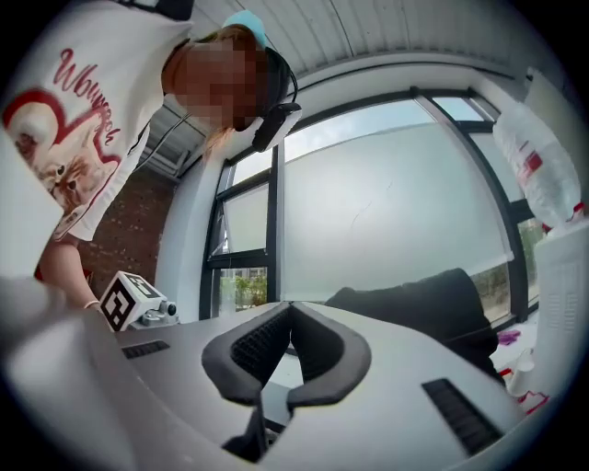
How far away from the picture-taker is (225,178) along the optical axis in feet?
5.704

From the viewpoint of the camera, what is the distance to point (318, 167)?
3.679ft

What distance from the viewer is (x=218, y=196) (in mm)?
1567

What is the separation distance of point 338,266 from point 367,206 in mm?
447

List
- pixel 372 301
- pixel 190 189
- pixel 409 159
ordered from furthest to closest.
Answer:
pixel 190 189 > pixel 409 159 > pixel 372 301

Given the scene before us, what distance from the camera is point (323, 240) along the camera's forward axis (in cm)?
94.0

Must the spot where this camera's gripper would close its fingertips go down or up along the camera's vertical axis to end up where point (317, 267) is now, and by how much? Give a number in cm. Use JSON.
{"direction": "down", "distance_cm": 18.4}

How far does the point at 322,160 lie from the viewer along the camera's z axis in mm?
1127

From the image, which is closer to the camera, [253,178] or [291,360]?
[291,360]

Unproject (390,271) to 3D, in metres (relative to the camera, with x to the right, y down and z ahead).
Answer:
(0.559, 0.235, 0.706)

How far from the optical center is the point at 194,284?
1.197 m

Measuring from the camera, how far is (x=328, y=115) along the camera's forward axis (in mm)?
1227

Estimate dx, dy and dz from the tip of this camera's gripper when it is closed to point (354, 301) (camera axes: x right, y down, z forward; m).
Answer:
(0.174, 0.141, 0.242)

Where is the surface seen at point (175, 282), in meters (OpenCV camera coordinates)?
(-1.170, 0.501, 1.068)

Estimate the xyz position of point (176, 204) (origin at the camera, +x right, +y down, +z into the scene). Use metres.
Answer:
(-1.739, -0.397, 1.657)

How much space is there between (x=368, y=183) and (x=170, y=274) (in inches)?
80.24

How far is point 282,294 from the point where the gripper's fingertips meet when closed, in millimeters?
902

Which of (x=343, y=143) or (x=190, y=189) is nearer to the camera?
(x=343, y=143)

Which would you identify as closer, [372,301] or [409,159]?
[372,301]

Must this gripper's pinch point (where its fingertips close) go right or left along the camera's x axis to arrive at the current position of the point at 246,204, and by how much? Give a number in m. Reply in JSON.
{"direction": "left", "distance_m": 0.505}

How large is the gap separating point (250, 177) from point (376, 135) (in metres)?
1.274

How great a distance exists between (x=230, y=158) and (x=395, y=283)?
7.667 feet

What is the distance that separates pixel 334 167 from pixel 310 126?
0.717 m

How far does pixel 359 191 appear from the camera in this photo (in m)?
0.921

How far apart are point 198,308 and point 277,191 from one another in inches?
55.74

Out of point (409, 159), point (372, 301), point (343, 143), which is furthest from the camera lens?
point (343, 143)

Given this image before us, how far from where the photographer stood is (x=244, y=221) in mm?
1340
